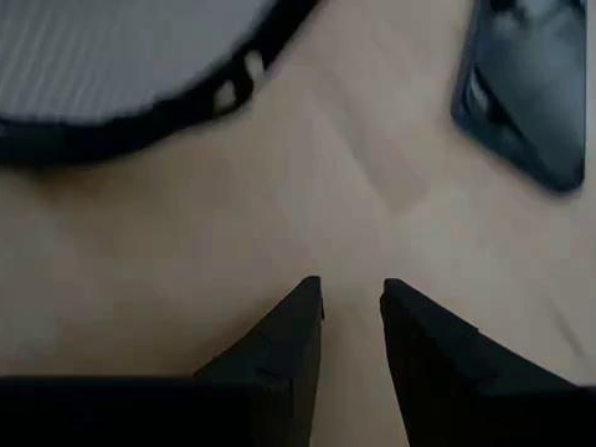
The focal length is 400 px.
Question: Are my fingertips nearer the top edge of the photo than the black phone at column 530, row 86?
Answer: no

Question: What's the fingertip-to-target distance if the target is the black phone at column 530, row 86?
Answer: ~15.8 cm

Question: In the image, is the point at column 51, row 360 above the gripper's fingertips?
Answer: no

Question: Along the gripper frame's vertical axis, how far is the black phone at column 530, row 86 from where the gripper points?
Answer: up: 5.1 cm

